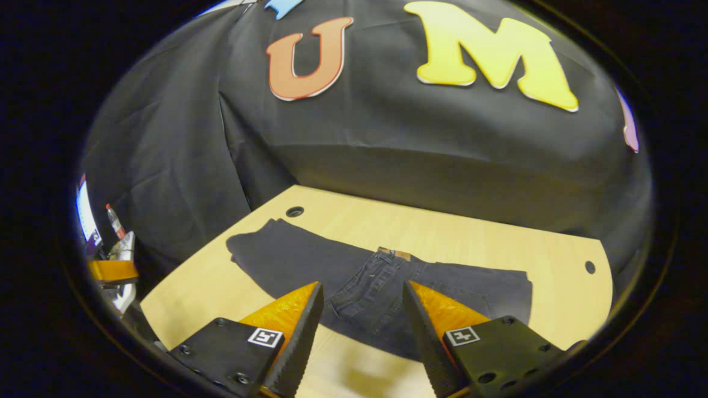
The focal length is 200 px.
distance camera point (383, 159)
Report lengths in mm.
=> I'd say 480 millimetres.
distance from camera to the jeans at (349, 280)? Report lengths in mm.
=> Somewhere near 288 millimetres.
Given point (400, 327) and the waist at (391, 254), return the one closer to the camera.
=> The nearer one is point (400, 327).
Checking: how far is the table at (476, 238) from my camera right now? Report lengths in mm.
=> I'd say 373 millimetres.
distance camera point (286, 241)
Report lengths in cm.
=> Somewhere near 43.0 centimetres.
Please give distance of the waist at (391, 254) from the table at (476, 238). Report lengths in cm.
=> Roughly 22.6 centimetres in a straight line.
